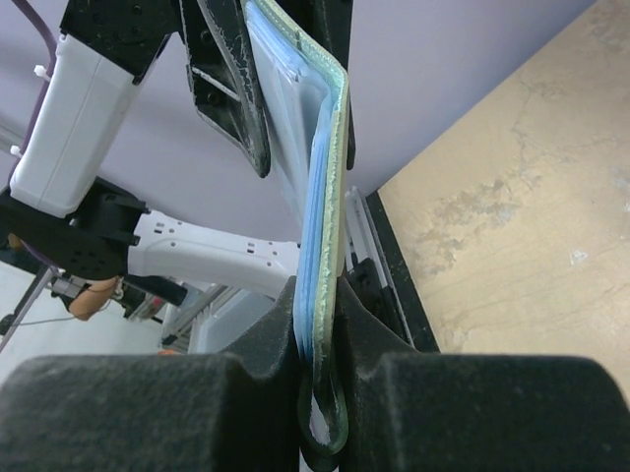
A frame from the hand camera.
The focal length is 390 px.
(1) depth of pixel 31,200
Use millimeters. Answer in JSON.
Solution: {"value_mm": 355}
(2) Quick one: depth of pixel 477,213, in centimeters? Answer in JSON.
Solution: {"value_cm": 52.0}
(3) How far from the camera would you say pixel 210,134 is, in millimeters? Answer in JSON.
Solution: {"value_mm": 663}
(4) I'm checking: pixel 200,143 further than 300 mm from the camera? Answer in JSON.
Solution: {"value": true}
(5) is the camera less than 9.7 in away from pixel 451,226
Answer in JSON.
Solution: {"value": false}
